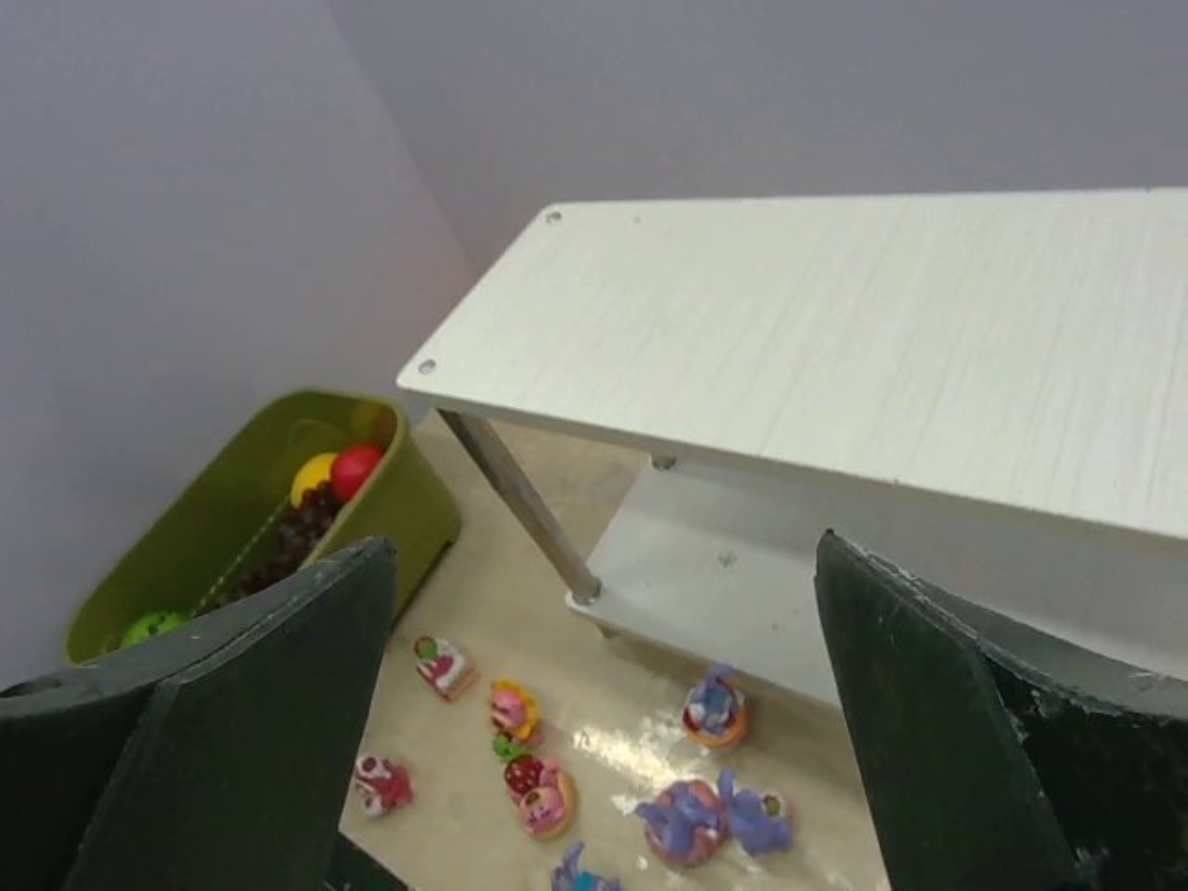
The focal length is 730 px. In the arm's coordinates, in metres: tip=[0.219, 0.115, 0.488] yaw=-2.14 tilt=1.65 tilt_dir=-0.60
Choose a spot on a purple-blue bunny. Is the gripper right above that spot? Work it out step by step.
Purple-blue bunny: pixel (761, 834)
Spot straight below the gripper: (755, 778)
Gap right in the picture ~ -0.055 m
Gap up in the picture ~ 0.074 m (as if seen from straight overhead; perspective puts the point's pixel below the landing spot)
Picture right, in the arm's axes = (cos(yaw), sin(yaw)) = (cos(-2.14), sin(-2.14)) = (-0.539, -0.842)
Picture up, in the arm's axes = (-sin(yaw), cos(yaw)) = (0.842, -0.539)
Move = gap right * picture right + gap up * picture up = -0.055 * (-0.539, -0.842) + 0.074 * (0.842, -0.539) = (0.092, 0.006) m
New position = tip + move = (0.219, 0.115) + (0.092, 0.006) = (0.311, 0.121) m
Distance to move = sqrt(0.092**2 + 0.006**2) = 0.092 m
Lined up (within 0.02 m)? 0.092 >= 0.02, so no
